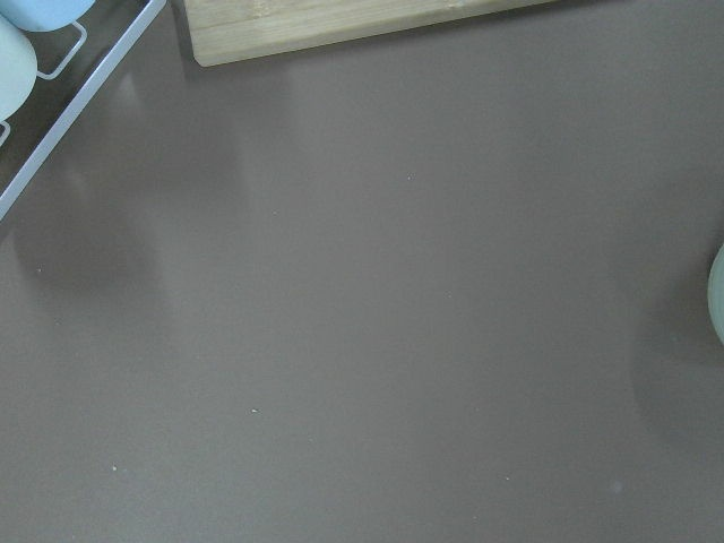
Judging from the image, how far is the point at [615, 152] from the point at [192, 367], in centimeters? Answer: 34.2 cm.
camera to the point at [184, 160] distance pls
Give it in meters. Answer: 0.380 m.
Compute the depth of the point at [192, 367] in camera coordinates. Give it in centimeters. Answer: 38.0 cm.
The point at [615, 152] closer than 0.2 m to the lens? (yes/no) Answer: No.
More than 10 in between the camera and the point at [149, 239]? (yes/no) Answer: Yes.
